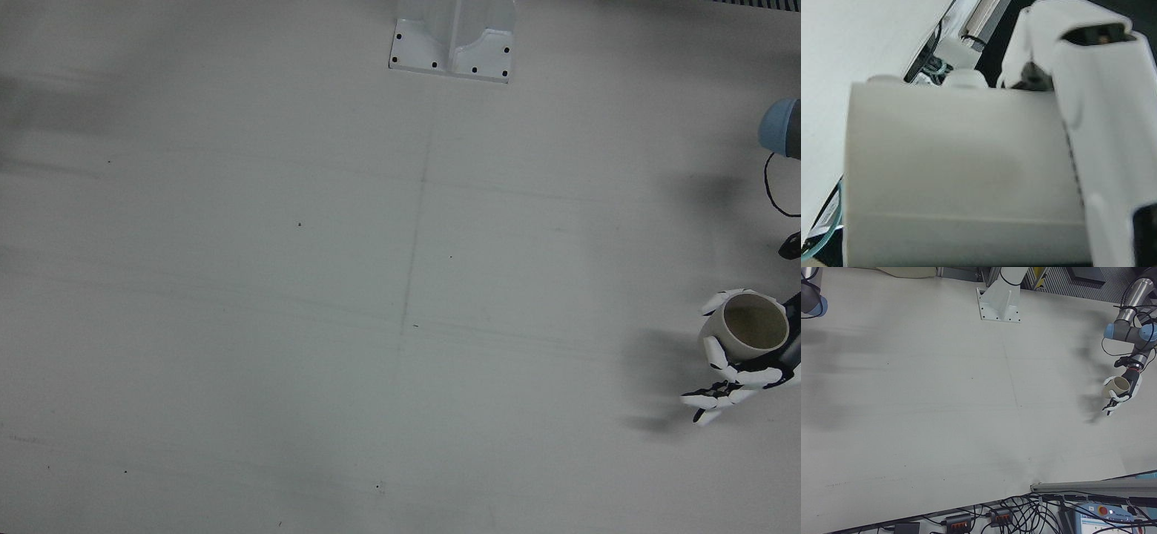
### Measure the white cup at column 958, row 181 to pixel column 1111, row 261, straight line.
1.7 inches.

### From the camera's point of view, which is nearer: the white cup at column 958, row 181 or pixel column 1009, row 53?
The white cup at column 958, row 181.

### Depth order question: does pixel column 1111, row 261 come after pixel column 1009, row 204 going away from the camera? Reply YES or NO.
NO.

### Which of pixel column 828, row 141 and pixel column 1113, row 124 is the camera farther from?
Pixel column 828, row 141.

